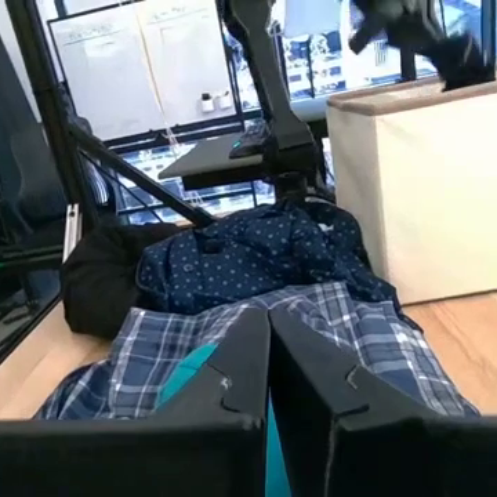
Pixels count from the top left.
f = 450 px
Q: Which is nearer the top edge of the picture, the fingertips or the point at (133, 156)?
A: The point at (133, 156).
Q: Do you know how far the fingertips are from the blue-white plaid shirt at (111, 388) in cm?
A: 28.6 cm.
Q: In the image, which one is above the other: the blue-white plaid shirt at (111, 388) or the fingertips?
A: The fingertips.
